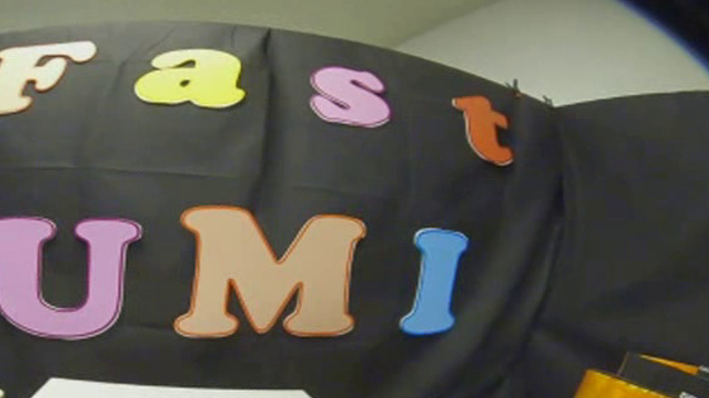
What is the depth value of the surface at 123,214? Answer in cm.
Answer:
~61 cm
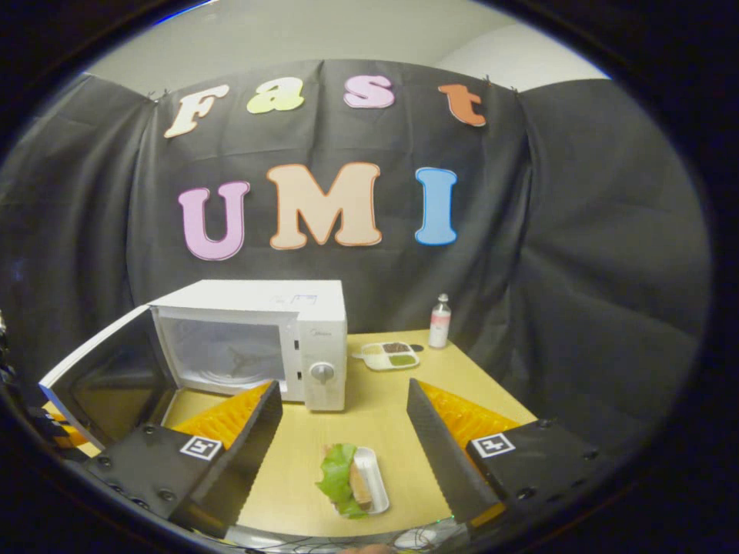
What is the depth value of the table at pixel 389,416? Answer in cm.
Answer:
~44 cm
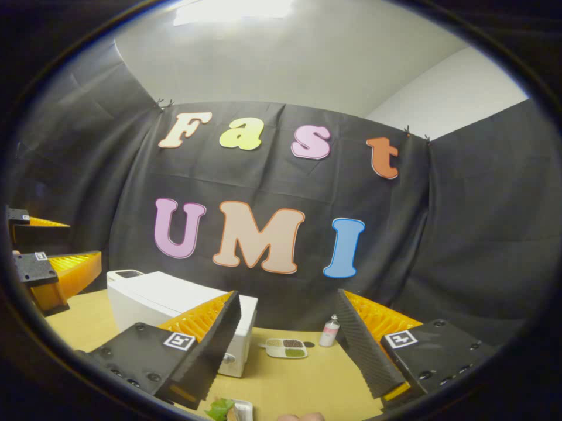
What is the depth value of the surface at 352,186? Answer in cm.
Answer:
~81 cm
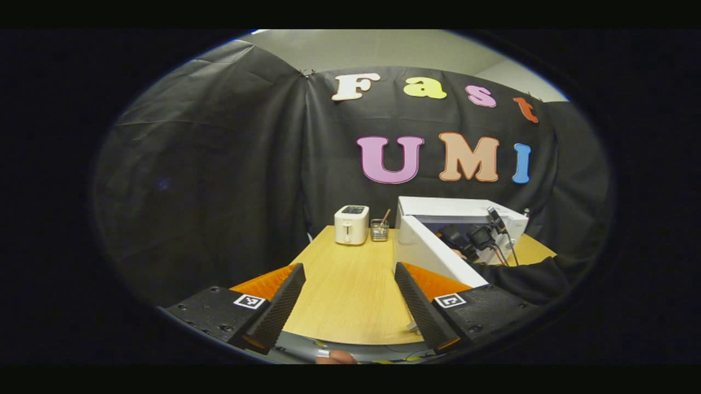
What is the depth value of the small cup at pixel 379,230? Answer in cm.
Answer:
~77 cm
